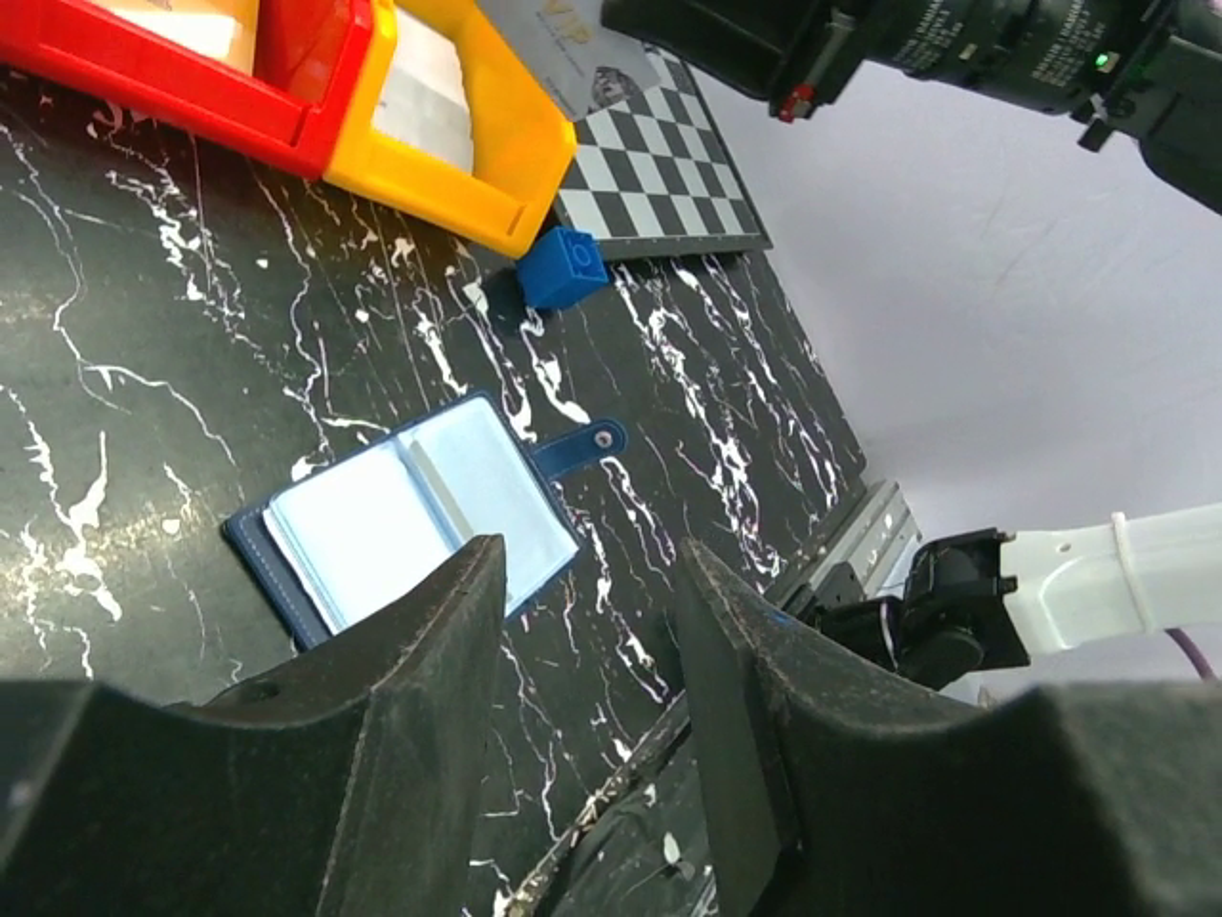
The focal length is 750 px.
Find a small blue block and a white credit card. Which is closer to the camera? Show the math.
Small blue block: pixel (562, 268), depth ~ 42.2 cm
White credit card: pixel (587, 65), depth ~ 34.4 cm
Comparison: 34.4 < 42.2
Answer: white credit card
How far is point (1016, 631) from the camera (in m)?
0.452
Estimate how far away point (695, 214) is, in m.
0.610
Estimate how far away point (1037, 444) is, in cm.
69.4
